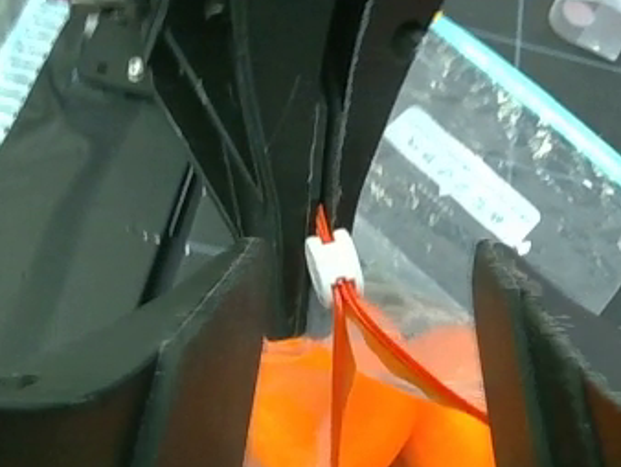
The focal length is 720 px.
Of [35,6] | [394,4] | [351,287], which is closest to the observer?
[394,4]

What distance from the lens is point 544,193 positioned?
439 mm

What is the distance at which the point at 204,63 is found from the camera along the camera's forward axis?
16.7 cm

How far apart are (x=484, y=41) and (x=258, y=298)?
402 millimetres

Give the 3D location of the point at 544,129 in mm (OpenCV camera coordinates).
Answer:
(155, -68, 460)

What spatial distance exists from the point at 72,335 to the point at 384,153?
203mm

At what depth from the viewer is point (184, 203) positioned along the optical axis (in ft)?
1.350

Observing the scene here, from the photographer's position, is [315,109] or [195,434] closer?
[195,434]

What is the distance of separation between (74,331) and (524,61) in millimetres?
334

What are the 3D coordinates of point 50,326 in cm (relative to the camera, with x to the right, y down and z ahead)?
(-12.8, 4.5, 37.5)

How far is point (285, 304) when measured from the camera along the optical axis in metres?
0.172

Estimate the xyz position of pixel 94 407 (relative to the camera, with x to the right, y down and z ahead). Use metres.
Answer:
(-0.019, 0.015, 0.066)

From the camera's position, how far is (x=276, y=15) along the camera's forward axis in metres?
0.129

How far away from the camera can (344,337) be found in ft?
0.530

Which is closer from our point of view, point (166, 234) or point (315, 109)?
point (315, 109)

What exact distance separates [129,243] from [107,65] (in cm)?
11.6

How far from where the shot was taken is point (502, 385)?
11.5 cm

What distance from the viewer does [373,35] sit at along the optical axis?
5.52 inches

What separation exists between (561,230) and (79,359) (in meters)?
0.385

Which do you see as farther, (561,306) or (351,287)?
(351,287)

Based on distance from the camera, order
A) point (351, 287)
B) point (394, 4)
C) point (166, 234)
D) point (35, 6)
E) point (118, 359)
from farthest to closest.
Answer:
1. point (35, 6)
2. point (166, 234)
3. point (351, 287)
4. point (394, 4)
5. point (118, 359)

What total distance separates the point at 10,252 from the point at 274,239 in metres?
0.268

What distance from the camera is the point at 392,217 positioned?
0.422 metres
